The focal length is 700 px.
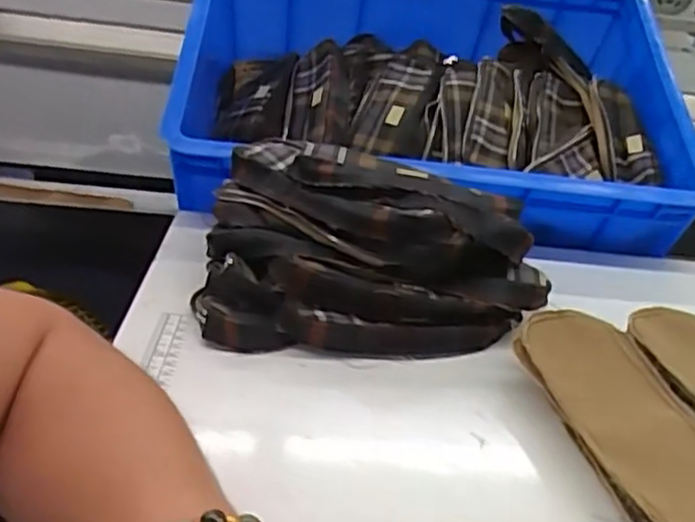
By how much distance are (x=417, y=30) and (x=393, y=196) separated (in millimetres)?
448

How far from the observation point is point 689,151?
0.687 meters

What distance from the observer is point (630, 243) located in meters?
0.687

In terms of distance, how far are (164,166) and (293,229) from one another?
0.356 m

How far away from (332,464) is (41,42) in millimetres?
770

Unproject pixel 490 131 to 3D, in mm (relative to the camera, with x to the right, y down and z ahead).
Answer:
(150, -136, 730)

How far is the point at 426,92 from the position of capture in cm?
76.7

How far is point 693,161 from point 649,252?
97 millimetres

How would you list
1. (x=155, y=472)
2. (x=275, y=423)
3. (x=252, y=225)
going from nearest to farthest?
(x=155, y=472)
(x=275, y=423)
(x=252, y=225)

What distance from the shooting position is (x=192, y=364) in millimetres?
483

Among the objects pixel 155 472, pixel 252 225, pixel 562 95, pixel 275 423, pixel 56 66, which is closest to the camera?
pixel 155 472

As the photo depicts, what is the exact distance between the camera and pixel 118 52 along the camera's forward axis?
94.9 cm

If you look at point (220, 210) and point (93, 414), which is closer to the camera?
point (93, 414)

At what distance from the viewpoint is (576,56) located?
83.3 cm

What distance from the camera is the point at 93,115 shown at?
886mm

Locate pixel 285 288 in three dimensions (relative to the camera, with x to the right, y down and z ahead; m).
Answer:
(-0.044, 0.020, 0.497)

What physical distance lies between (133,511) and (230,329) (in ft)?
0.652

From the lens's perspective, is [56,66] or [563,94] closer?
[563,94]

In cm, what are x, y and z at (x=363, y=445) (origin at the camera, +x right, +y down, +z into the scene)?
(1.0, 11.9, 45.3)

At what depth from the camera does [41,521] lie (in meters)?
0.320

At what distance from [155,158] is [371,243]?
0.415 metres

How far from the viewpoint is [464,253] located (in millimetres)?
510

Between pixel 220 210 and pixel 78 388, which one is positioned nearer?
pixel 78 388
